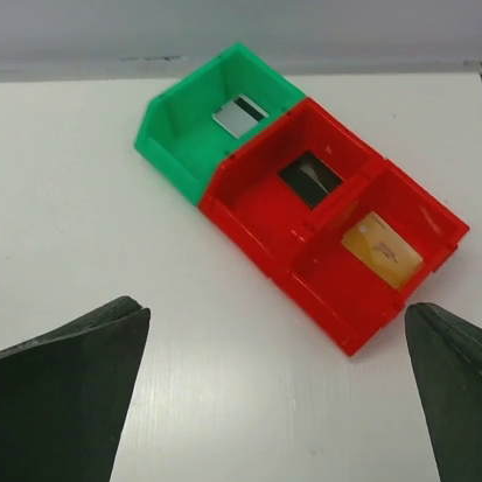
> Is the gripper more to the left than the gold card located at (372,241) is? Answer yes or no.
yes
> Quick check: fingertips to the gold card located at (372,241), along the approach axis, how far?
~11.0 inches
